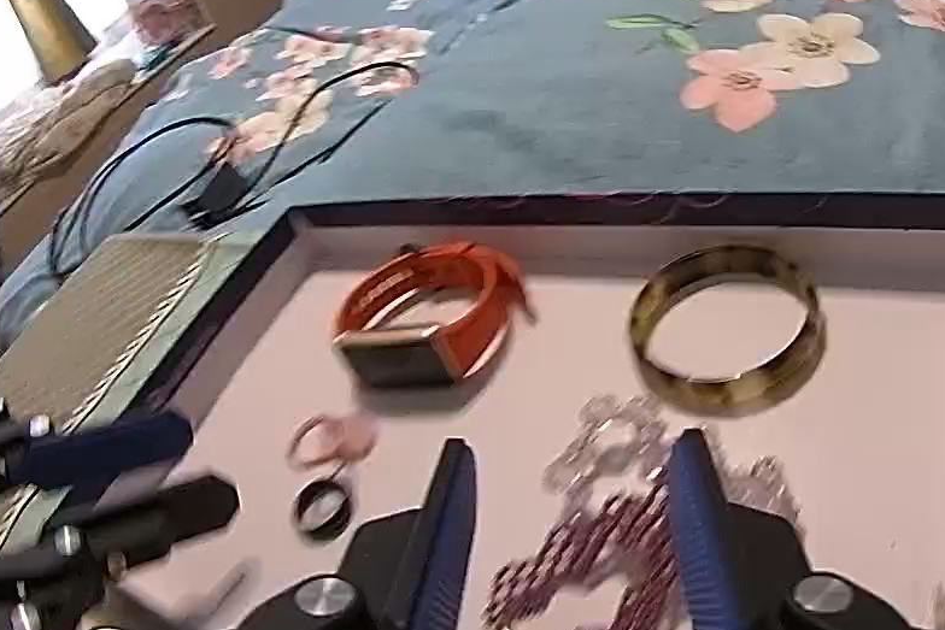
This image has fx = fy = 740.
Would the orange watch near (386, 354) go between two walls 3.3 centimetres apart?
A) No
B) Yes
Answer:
A)
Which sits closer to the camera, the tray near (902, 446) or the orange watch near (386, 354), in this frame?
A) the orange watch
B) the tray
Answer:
B)
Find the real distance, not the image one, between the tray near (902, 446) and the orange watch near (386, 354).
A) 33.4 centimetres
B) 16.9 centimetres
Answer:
B)
